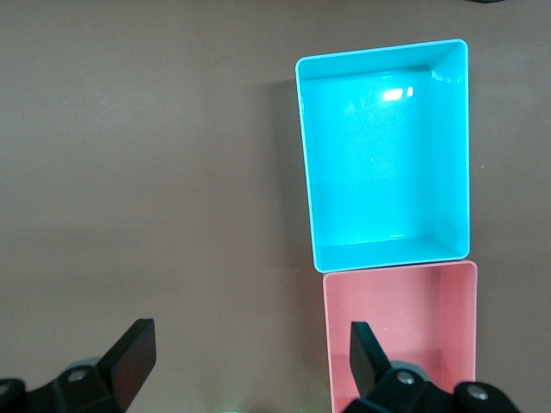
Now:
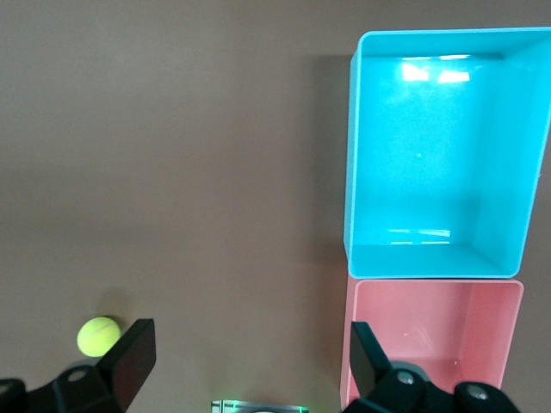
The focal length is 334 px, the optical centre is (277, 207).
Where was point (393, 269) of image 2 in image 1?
[357, 262]
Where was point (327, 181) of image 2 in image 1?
[292, 190]
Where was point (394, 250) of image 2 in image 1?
[360, 247]
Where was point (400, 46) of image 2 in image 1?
[335, 67]
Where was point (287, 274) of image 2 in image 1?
[266, 280]
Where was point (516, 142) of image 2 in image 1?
[449, 137]
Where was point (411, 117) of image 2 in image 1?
[359, 126]
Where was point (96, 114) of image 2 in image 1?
[85, 150]
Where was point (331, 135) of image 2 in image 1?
[291, 149]
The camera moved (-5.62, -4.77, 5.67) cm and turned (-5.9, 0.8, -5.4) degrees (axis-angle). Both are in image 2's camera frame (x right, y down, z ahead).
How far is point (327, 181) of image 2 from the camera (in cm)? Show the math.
Same point in image 1: (292, 190)
Lens distortion: small
Without the rotation = (292, 190) rotated by (5.9, -0.8, 5.4) degrees = (291, 157)
Shift in x = 291 - 327 = -36 px
Pixels from centre = 291 - 277 = 14 px
Depth = (focal length · move right - pixels from centre · move ahead) / shift = (334 · (-5.62) - 14 · 5.67) / (-36) = (-1877.08 - 79.38) / (-36) = -1956.46 / (-36) = 54.3 cm
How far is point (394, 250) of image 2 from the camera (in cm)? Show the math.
Same point in image 1: (360, 247)
Lens distortion: small
Without the rotation = (360, 247) rotated by (5.9, -0.8, 5.4) degrees = (352, 220)
Shift in x = 352 - 394 = -42 px
Pixels from centre = 352 - 277 = 75 px
Depth = (focal length · move right - pixels from centre · move ahead) / shift = (334 · (-5.62) - 75 · 5.67) / (-42) = (-1877.08 - 425.25) / (-42) = -2302.33 / (-42) = 54.8 cm
